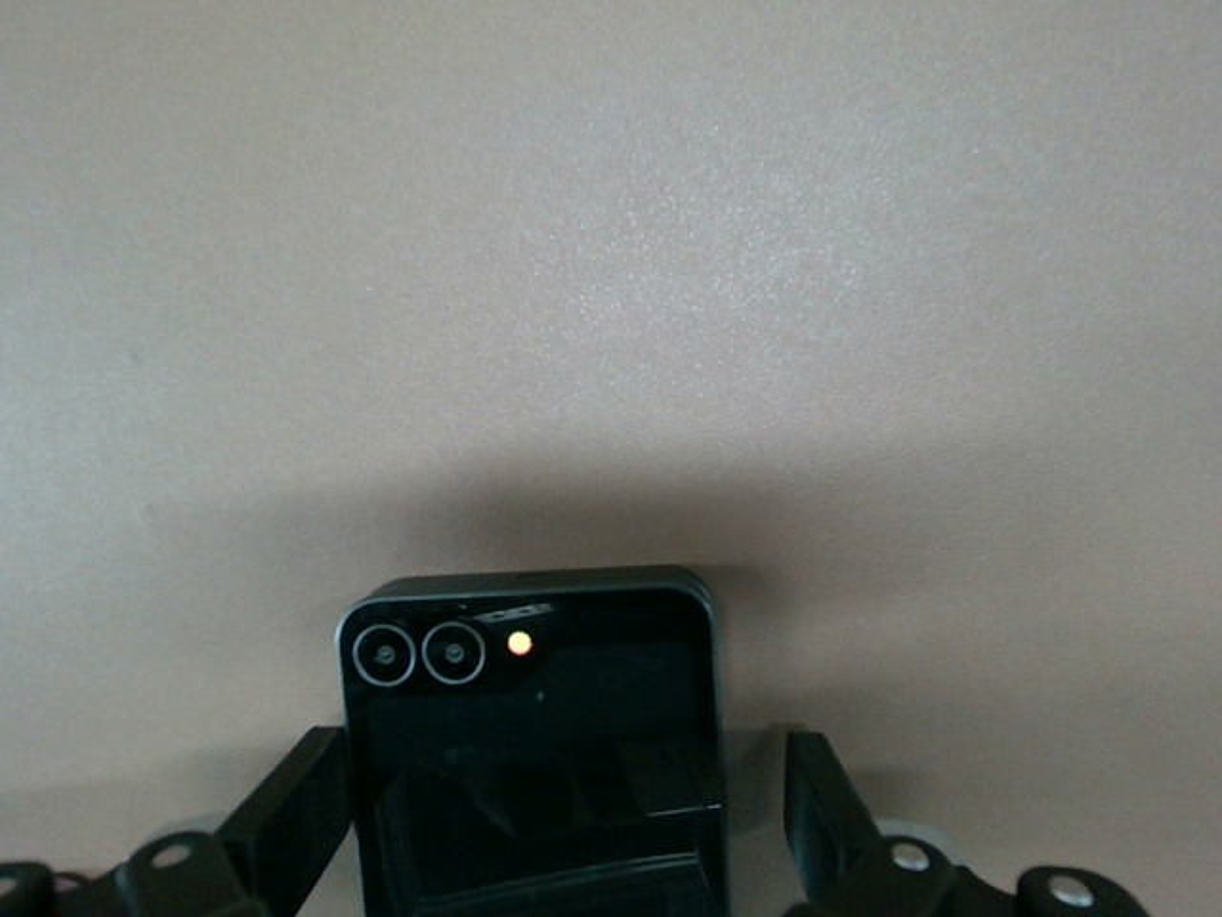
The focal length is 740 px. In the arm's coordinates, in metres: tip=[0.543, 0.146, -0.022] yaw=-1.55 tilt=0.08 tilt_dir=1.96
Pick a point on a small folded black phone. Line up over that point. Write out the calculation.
Small folded black phone: at (537, 747)
Going straight down, the gripper lands at: (570, 746)
Gap right in the picture ≈ -0.003 m
Gap up in the picture ≈ 0.013 m
Picture right, in the arm's axes = (cos(yaw), sin(yaw)) = (cos(-1.55), sin(-1.55)) = (0.021, -1.000)
Picture up, in the arm's axes = (-sin(yaw), cos(yaw)) = (1.000, 0.021)
Move = gap right · picture right + gap up · picture up = -0.003 · (0.021, -1.000) + 0.013 · (1.000, 0.021) = (0.013, 0.003) m
Goal = tip + move = (0.543, 0.146) + (0.013, 0.003) = (0.556, 0.149) m
Distance to move = √(0.013² + 0.003²) = 0.013 m
Lined up already (within 0.02 m)? 0.013 < 0.02, so yes
